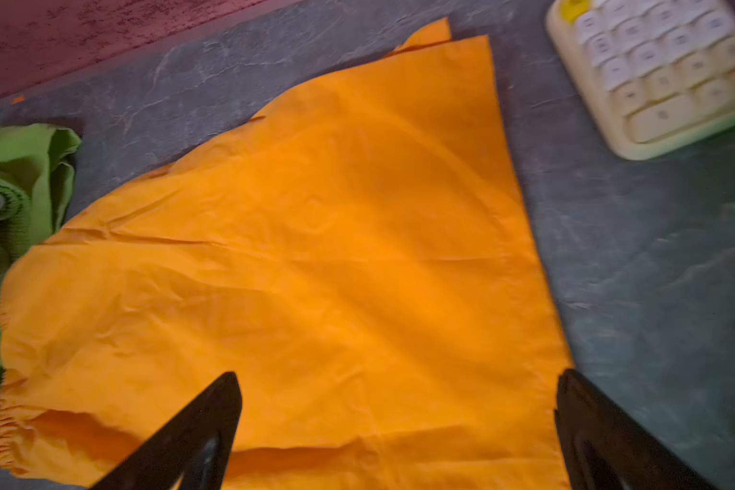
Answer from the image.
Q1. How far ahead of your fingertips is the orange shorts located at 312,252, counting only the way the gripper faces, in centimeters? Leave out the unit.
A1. 16.4

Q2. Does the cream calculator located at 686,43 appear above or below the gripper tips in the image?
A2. above

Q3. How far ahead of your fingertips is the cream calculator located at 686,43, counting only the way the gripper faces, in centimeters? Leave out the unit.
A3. 15.8

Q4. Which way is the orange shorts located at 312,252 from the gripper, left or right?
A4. left

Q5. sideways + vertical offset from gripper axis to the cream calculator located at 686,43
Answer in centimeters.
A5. 18.4 right; 8.3 up

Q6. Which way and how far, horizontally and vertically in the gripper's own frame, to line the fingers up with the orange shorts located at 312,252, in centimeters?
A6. 6.5 left; 6.4 down

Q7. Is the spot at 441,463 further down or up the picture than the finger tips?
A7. down

